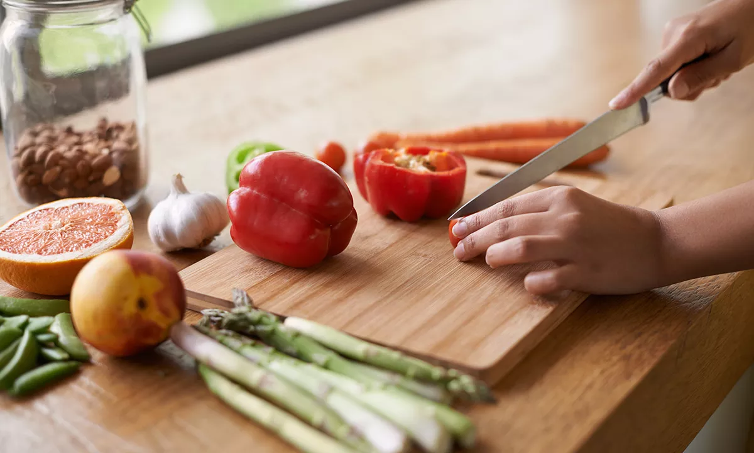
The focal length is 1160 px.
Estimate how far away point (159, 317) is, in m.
0.69
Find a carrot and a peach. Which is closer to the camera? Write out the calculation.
Carrot: at (489, 132), depth ≈ 106.8 cm
Peach: at (127, 301), depth ≈ 68.2 cm
Depths: 68.2 < 106.8
Closer to the camera: peach
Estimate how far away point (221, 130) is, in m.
1.13
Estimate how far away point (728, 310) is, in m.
0.77
